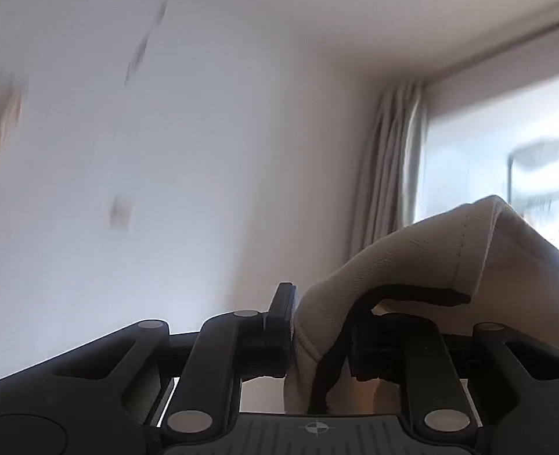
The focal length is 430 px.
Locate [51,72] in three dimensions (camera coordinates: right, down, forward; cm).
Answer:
(-96.1, -61.5, 155.3)

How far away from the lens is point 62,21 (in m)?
1.58

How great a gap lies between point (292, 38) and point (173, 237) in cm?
128.0

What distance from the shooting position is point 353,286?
0.11 meters

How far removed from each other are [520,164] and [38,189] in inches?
113.98

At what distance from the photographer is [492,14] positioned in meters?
1.70

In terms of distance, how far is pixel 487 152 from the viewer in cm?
265.7

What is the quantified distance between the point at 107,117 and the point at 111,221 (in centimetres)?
43.1

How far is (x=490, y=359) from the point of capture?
78 mm

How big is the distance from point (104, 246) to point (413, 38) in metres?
1.78

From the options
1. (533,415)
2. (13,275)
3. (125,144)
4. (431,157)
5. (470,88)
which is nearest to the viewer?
(533,415)

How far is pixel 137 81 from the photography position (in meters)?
1.76

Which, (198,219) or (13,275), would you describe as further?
(198,219)

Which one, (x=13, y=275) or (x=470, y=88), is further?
(x=470, y=88)

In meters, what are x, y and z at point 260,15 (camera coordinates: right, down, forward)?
(-0.117, -1.125, 2.142)

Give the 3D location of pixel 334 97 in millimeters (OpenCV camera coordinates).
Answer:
(297, -718, 2325)

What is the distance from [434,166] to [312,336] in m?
2.53

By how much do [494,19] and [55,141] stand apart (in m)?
2.04

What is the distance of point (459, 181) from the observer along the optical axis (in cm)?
263.4

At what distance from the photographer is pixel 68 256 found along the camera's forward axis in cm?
152.3

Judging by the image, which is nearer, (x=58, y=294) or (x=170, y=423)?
(x=170, y=423)

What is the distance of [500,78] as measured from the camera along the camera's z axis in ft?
6.00

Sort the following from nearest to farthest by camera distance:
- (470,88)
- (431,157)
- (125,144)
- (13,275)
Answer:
(13,275) → (125,144) → (470,88) → (431,157)
